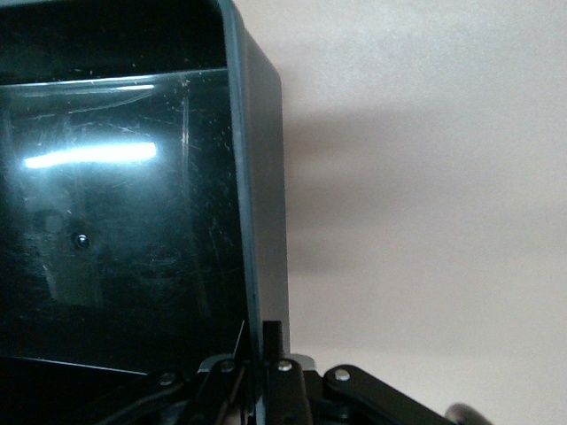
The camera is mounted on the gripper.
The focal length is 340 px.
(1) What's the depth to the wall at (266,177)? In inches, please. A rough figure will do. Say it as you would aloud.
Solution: six inches
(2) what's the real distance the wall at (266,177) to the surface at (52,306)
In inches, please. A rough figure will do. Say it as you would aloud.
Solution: ten inches
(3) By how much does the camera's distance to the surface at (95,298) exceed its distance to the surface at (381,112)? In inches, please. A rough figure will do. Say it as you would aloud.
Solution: two inches
